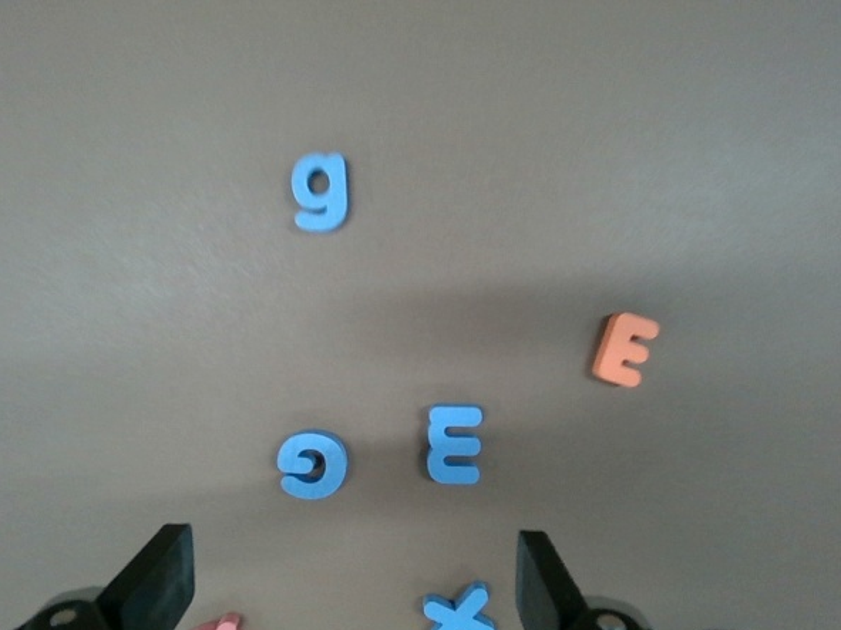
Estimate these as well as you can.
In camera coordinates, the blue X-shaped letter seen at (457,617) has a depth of 26.4 centimeters.
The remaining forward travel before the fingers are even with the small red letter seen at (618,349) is 9.2 centimeters.
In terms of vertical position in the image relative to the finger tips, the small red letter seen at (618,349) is further up.
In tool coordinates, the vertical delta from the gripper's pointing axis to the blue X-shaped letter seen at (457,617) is 7.6 centimeters down.
